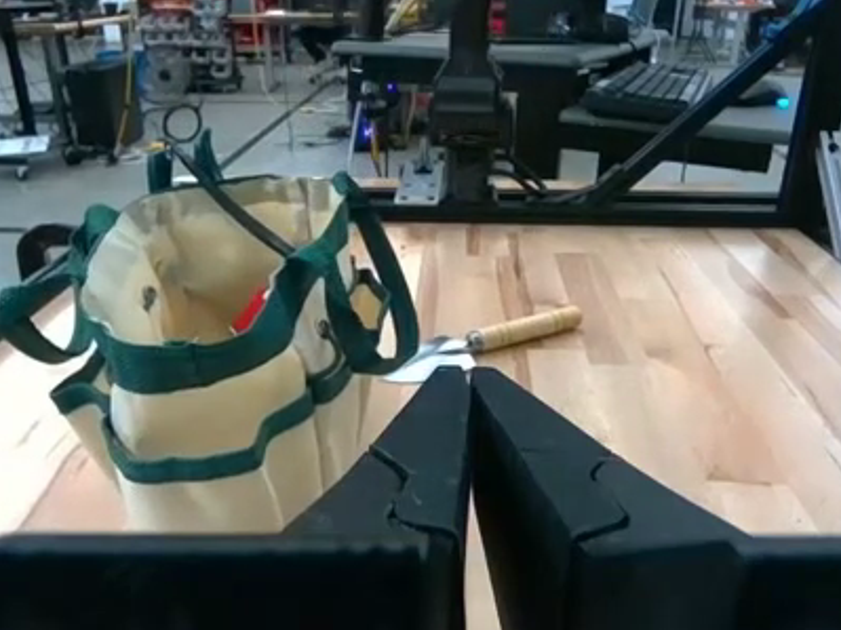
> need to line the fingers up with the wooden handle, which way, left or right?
right
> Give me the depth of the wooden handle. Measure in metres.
0.514
